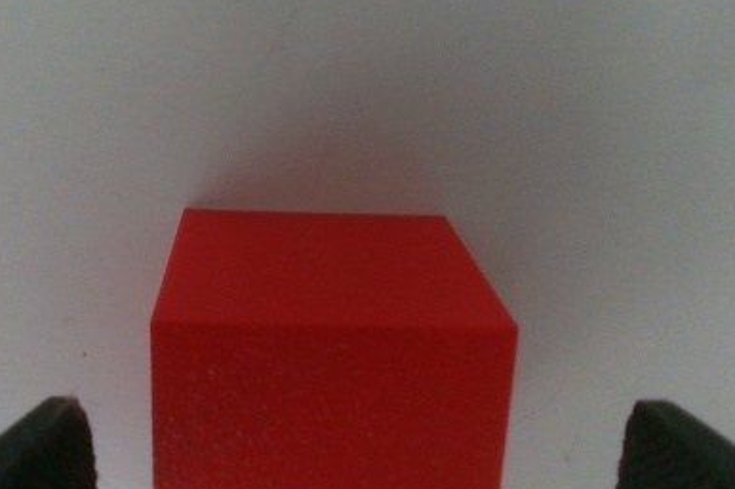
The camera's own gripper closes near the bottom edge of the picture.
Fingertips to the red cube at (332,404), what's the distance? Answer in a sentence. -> That's about 0.013 meters.
